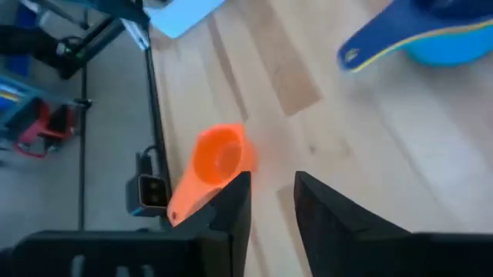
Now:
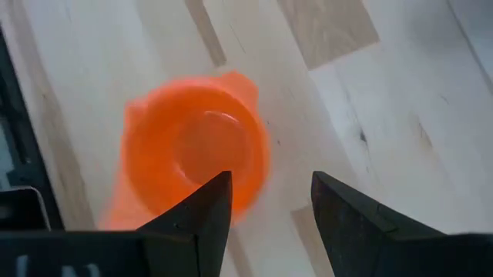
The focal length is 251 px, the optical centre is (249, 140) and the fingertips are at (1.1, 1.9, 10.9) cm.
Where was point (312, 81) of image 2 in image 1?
[288, 123]
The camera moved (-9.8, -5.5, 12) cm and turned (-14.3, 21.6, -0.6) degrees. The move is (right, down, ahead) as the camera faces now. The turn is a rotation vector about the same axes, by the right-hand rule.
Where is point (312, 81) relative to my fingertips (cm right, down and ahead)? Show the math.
Same point in image 1: (288, 123)
Lens distortion: small
With the camera's turn undone = (288, 123) rotated by (14.3, -21.6, 0.6) degrees = (192, 56)
Parallax in x = 192 − 312 = -120 px
Pixels from centre = 192 − 249 = -57 px
Depth = (focal length × move right − pixels from centre × move ahead) ÷ parallax = (251 × (-9.8) − (-57) × 12) ÷ (-120) = (-2459.8 − (-684)) ÷ (-120) = -1775.8 ÷ (-120) = 14.8 cm
Right of the camera = (x − centre x) × depth ÷ focal length = (312 − 249) × 14.8 ÷ 251 = 3.7 cm
Down from the camera = (y − centre y) × depth ÷ focal length = (81 − 140) × 14.8 ÷ 251 = -3.5 cm
From the fingertips = (right, down, depth) − fingertips = (3.7, -3.5, 14.8) − (1.1, 1.9, 10.9) = (2.6, -5.4, 3.9) cm
Between the fingers? no
